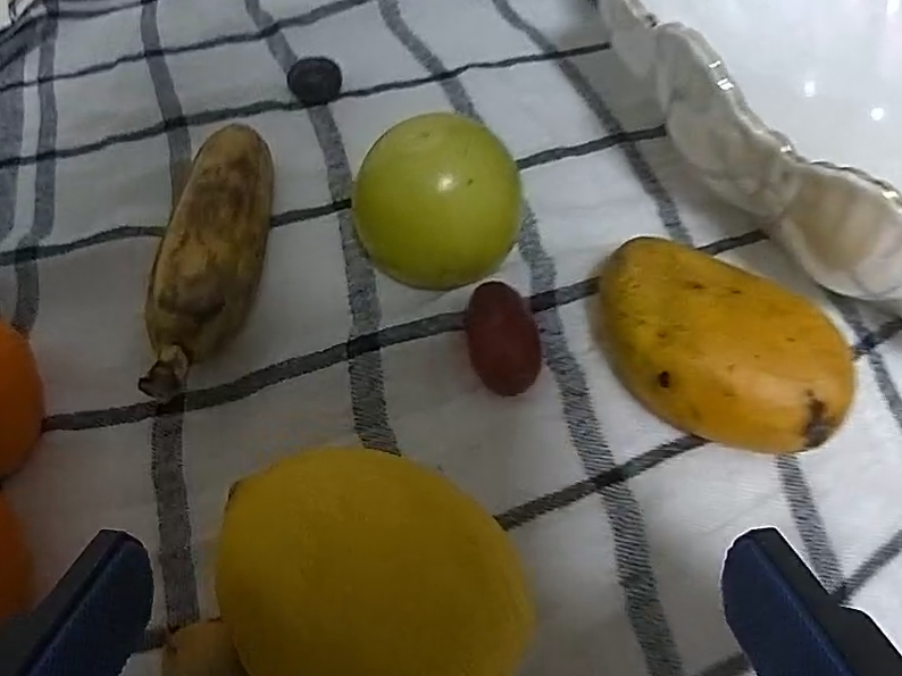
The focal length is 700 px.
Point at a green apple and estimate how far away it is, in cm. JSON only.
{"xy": [439, 200], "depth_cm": 18.0}
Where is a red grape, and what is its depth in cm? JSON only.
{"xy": [503, 336], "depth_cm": 17.9}
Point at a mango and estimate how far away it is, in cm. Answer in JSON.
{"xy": [723, 362], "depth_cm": 15.7}
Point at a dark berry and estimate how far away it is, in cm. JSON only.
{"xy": [316, 78], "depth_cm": 25.2}
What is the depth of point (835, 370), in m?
0.15
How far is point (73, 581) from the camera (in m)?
0.09
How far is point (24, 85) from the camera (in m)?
0.27
